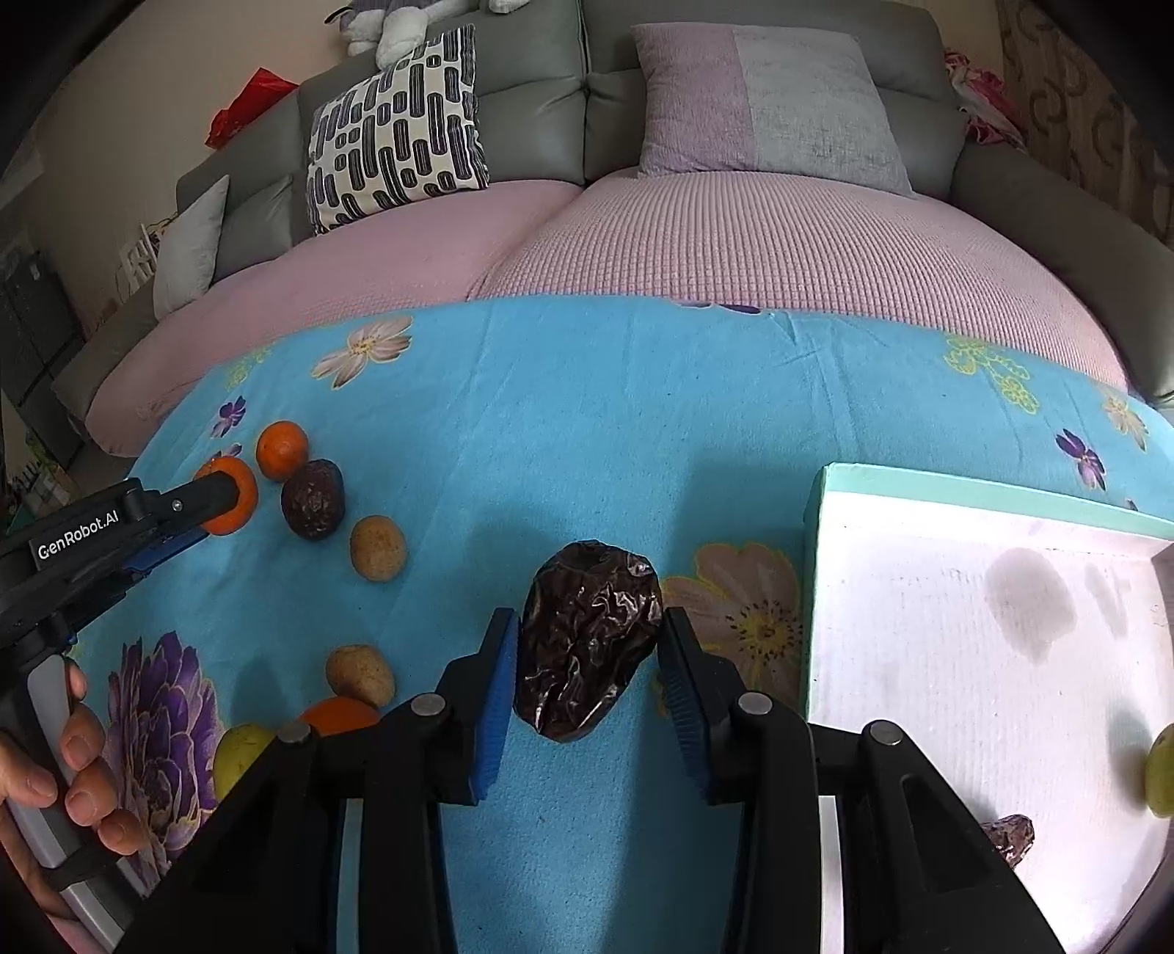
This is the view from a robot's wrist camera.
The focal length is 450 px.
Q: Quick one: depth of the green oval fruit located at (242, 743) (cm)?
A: Around 10.3 centimeters
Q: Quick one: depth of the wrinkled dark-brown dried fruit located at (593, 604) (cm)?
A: Around 10.9 centimeters
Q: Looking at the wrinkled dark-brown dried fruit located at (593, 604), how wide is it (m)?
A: Around 0.033 meters
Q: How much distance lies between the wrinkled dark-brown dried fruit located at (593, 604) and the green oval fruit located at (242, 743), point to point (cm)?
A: Around 13.1 centimeters
